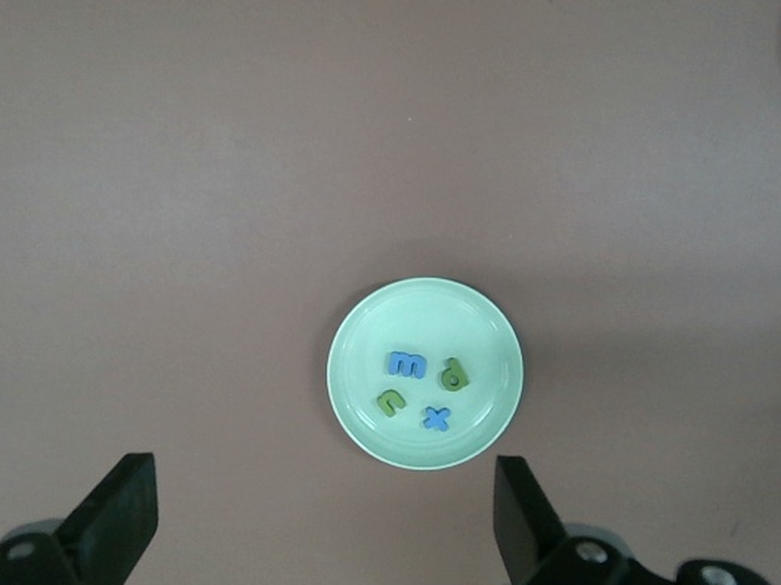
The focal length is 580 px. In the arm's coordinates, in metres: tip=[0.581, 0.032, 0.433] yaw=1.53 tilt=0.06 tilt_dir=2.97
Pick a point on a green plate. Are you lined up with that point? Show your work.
Green plate: pixel (363, 340)
Going straight down, the gripper lands at: (349, 320)
Gap right in the image ≈ 0.013 m
Gap up in the image ≈ -0.023 m
Image right, in the arm's axes = (cos(yaw), sin(yaw)) = (cos(1.53), sin(1.53)) = (0.041, 0.999)
Image up, in the arm's axes = (-sin(yaw), cos(yaw)) = (-0.999, 0.041)
Move = gap right * image right + gap up * image up = 0.013 * (0.041, 0.999) + (-0.023) * (-0.999, 0.041) = (0.024, 0.012) m
Goal = tip + move = (0.581, 0.032) + (0.024, 0.012) = (0.605, 0.044) m
Length of the move = sqrt(0.024^2 + 0.012^2) = 0.027 m
Lined up (within 0.02 m)? 0.027 >= 0.02, so no
